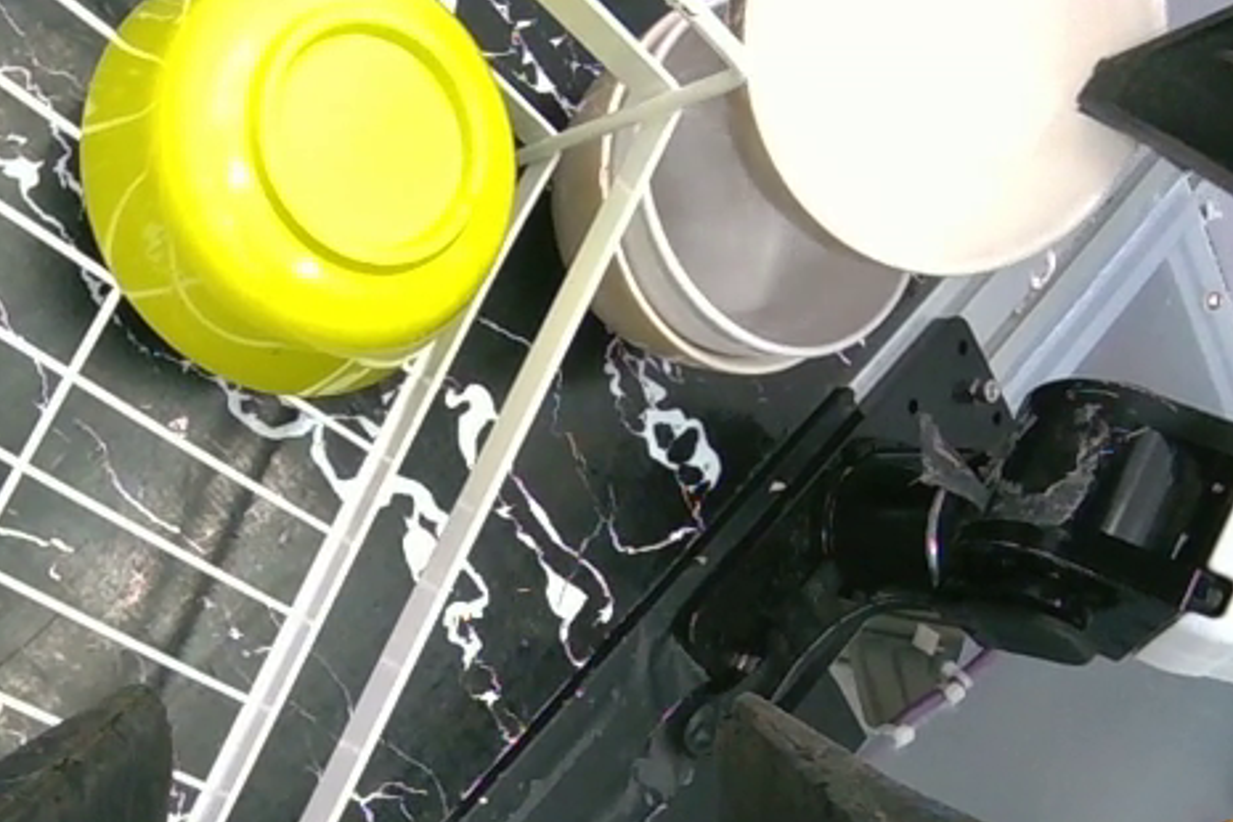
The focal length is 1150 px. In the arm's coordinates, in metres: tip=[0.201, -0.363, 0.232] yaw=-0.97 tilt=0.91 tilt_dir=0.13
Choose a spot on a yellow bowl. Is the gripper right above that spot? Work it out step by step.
Yellow bowl: pixel (293, 133)
Spot straight below the gripper: (76, 572)
Gap right in the image ≈ 0.031 m
Gap up in the image ≈ 0.105 m
Image right, in the arm's axes = (cos(yaw), sin(yaw)) = (cos(-0.97), sin(-0.97)) = (0.565, -0.825)
Image up, in the arm's axes = (-sin(yaw), cos(yaw)) = (0.825, 0.565)
Move = gap right * image right + gap up * image up = 0.031 * (0.565, -0.825) + 0.105 * (0.825, 0.565) = (0.104, 0.034) m
Goal = tip + move = (0.201, -0.363) + (0.104, 0.034) = (0.305, -0.329) m
Distance to move = sqrt(0.104^2 + 0.034^2) = 0.109 m
Lined up (within 0.02 m)? 0.109 >= 0.02, so no
